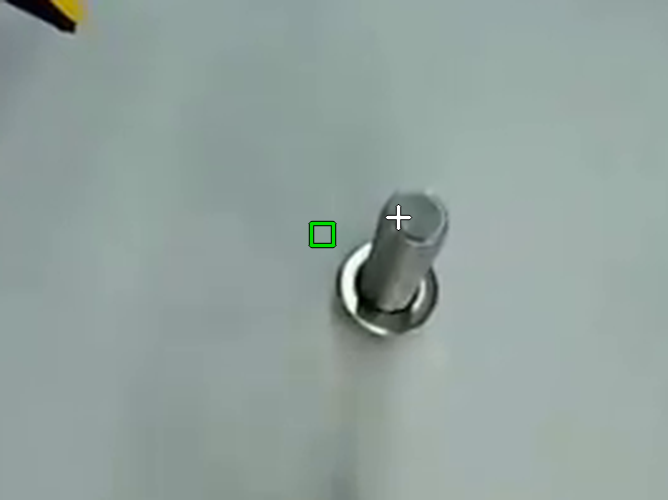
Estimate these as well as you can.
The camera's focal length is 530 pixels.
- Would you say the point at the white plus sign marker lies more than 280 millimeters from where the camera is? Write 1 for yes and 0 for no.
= 0
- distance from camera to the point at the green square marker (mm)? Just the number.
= 212
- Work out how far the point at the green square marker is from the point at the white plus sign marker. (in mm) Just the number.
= 73
